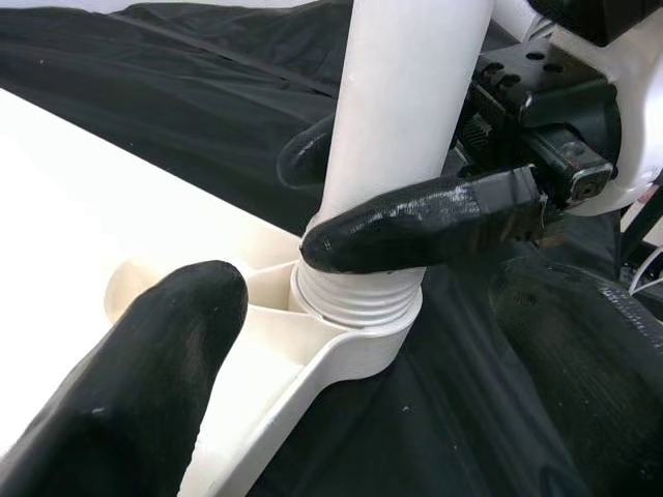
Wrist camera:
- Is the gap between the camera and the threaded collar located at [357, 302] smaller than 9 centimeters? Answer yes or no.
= no
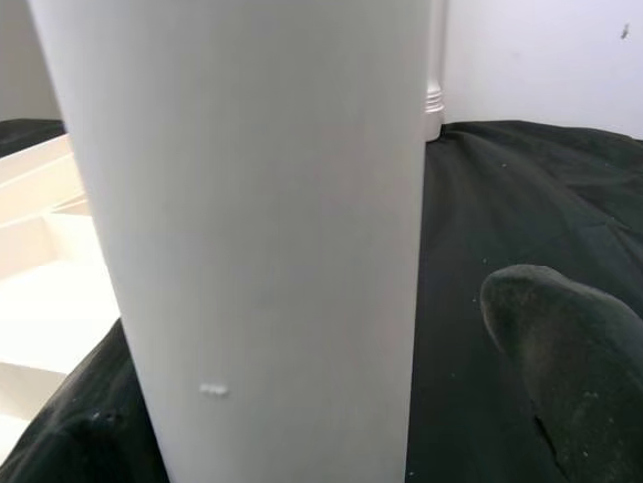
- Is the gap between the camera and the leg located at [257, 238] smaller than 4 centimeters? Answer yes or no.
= no
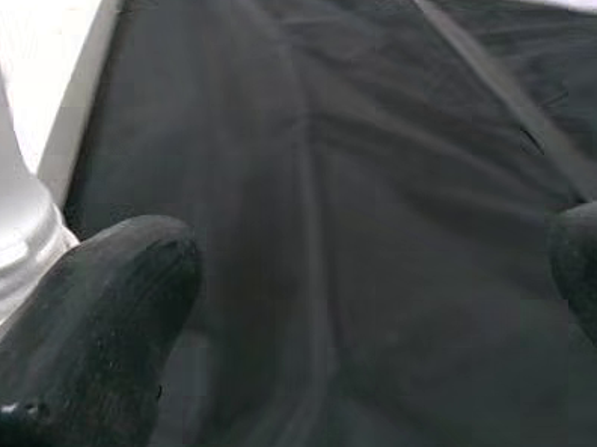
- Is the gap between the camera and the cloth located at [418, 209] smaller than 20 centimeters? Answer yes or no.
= no
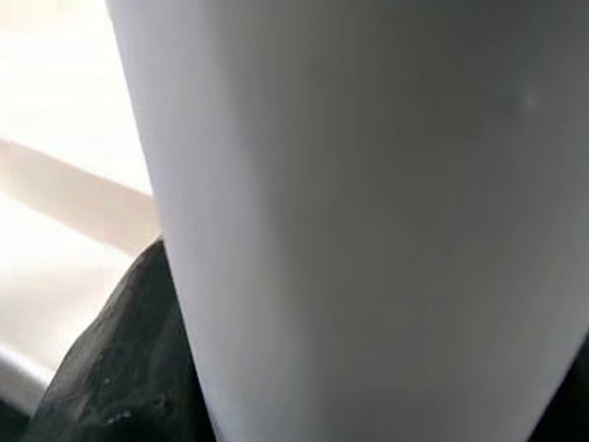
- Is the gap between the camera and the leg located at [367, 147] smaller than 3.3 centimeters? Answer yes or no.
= no
